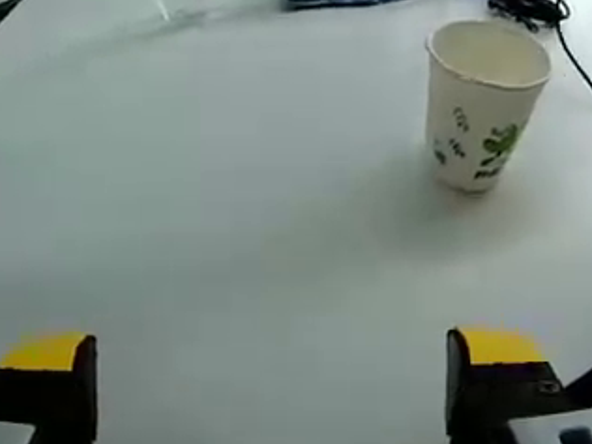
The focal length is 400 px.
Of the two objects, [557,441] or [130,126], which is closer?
[557,441]

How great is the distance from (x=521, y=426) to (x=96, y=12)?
0.585m

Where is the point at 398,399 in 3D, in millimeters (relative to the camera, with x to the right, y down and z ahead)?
(44, 78, 155)

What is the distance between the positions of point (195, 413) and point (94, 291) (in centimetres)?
8.7

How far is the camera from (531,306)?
0.571 feet

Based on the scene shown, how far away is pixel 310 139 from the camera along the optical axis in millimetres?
253

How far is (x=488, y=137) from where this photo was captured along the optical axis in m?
0.181

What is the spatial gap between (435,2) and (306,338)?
39.5 cm

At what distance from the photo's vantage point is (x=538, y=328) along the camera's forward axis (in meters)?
0.166

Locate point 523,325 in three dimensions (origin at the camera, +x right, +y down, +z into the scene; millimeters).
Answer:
(112, 55, 169)

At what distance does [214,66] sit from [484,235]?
0.252 metres

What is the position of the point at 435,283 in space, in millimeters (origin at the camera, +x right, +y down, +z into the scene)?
(69, 32, 187)

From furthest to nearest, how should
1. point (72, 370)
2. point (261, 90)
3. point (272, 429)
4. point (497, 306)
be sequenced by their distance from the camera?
1. point (261, 90)
2. point (497, 306)
3. point (272, 429)
4. point (72, 370)

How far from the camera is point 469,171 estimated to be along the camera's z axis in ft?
0.669

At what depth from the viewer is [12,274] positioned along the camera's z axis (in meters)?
0.197

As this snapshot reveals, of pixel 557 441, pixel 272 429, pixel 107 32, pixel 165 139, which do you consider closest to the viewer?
pixel 557 441

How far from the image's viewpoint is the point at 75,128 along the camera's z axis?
0.278 m

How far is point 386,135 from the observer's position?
0.252 metres

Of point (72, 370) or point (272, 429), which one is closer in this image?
point (72, 370)

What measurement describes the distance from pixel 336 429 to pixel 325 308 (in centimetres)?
5.9

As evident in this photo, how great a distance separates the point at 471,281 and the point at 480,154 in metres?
0.066

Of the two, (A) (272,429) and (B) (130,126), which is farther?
(B) (130,126)

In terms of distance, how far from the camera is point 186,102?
0.287 metres
